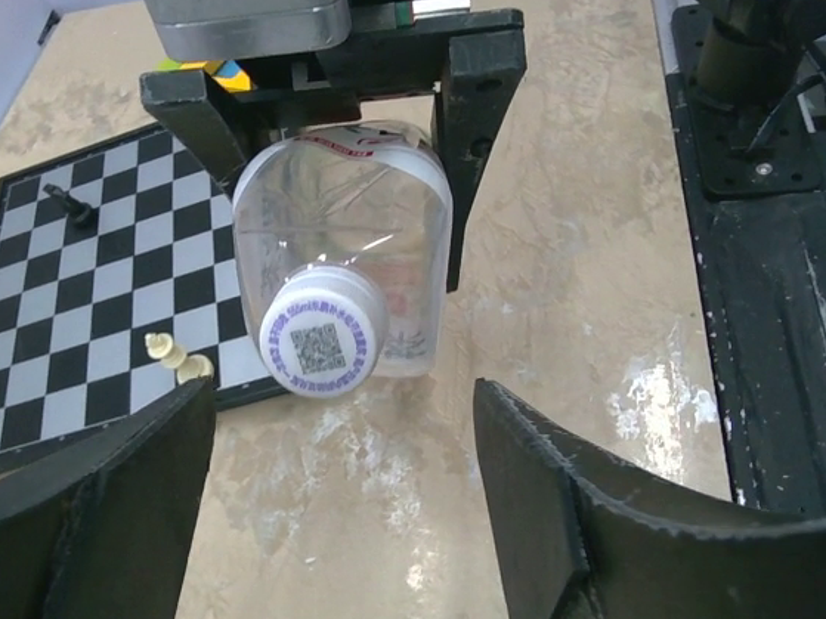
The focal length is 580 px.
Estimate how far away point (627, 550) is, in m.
0.064
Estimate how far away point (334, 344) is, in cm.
13.6
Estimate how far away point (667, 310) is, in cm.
37.2
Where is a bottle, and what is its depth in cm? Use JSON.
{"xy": [343, 209], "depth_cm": 17.4}
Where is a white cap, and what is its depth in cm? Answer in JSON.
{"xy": [324, 327], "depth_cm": 13.4}
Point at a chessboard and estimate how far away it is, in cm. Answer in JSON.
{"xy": [71, 297], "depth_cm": 47.4}
